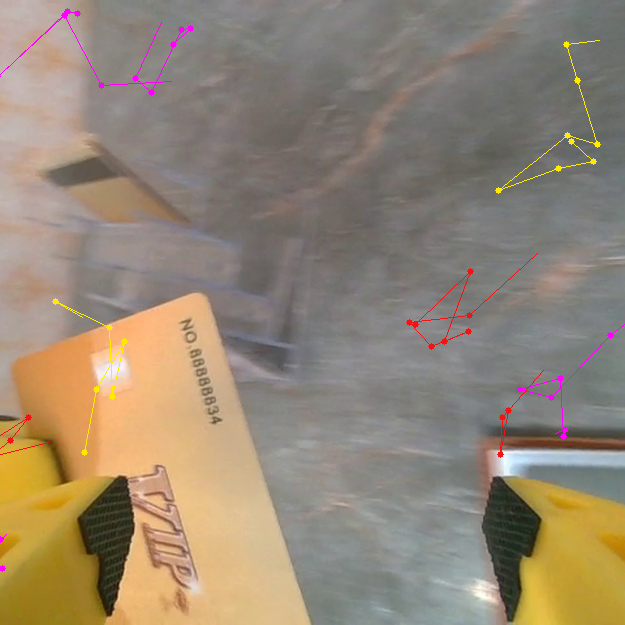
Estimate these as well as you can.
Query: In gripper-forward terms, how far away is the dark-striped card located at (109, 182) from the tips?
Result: About 15.8 centimeters
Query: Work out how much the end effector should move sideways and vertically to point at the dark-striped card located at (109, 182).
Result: 8.7 centimeters to the left, then 2.4 centimeters up
